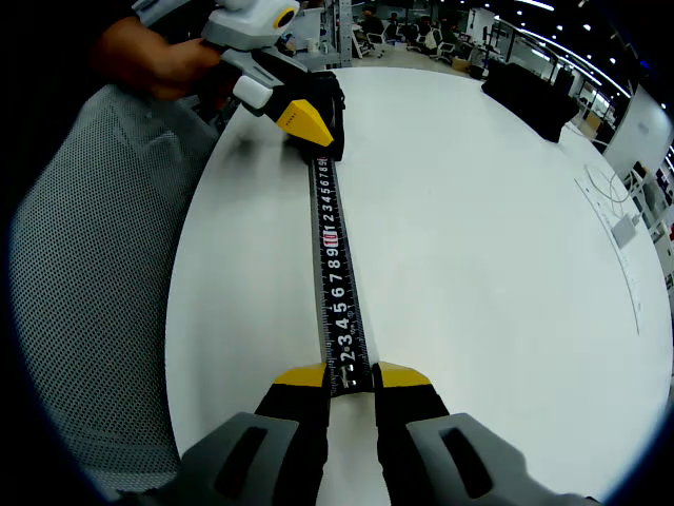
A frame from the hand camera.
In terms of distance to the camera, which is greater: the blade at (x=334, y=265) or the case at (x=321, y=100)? case
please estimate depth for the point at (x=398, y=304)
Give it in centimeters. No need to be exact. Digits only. 14
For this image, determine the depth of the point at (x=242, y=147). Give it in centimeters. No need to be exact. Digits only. 24
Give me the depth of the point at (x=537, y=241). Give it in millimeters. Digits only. 163
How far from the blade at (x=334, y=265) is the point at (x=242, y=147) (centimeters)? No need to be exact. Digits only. 22
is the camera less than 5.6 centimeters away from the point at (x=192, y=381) no
